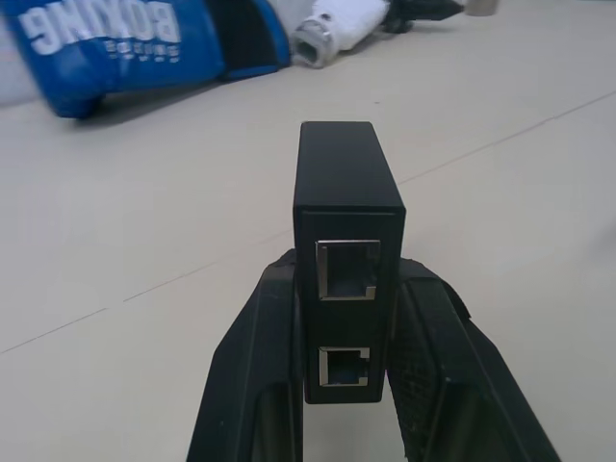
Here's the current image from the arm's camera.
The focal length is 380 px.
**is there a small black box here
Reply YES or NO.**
YES

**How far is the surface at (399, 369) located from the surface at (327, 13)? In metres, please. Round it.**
about 0.44 m

